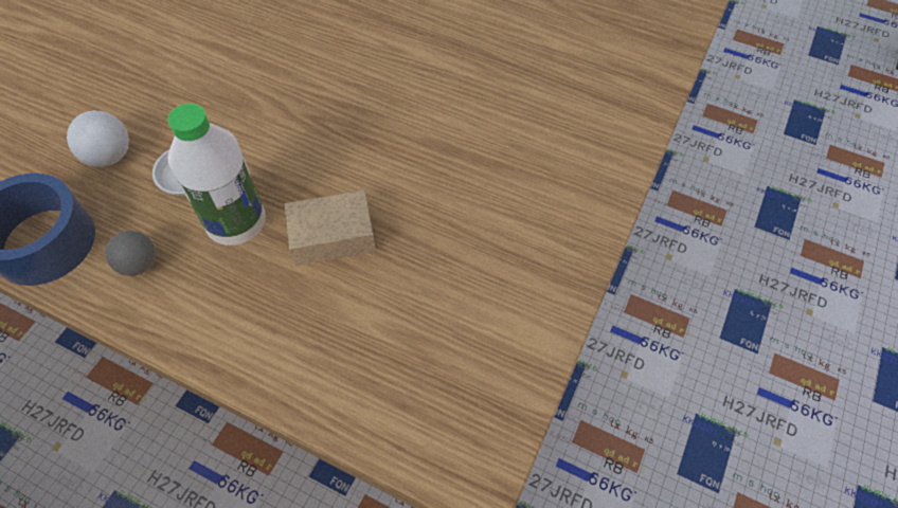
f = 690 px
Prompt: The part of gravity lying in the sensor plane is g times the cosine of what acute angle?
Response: about 59 deg

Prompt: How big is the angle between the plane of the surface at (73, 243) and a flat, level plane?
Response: about 90 deg

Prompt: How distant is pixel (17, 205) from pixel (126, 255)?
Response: about 14.6 cm

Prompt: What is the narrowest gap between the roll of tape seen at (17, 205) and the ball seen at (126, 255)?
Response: about 3.3 cm

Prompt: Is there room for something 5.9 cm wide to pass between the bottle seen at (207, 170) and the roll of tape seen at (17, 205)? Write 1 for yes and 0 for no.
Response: 1

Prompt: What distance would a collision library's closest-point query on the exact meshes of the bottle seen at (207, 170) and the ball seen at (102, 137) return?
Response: about 10.8 cm

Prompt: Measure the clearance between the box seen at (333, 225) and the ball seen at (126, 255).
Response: about 12.6 cm

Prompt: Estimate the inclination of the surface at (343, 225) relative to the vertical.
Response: about 90 deg

